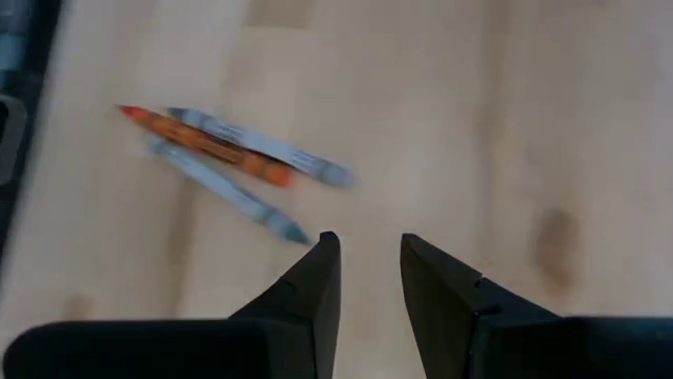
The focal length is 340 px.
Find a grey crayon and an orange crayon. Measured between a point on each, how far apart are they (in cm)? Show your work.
Grey crayon: at (321, 168), depth ≈ 15.1 cm
Orange crayon: at (253, 163), depth ≈ 15.2 cm
Difference across the image ≈ 3.0 cm
Depth difference = 15.2 − 15.1 = 0.1 cm
Straight-line distance = √(difference across the image² + depth difference²) = √(3.0² + 0.1²) = 3.0 cm
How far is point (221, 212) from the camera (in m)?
0.157
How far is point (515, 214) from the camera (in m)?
0.143
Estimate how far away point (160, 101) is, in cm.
16.8
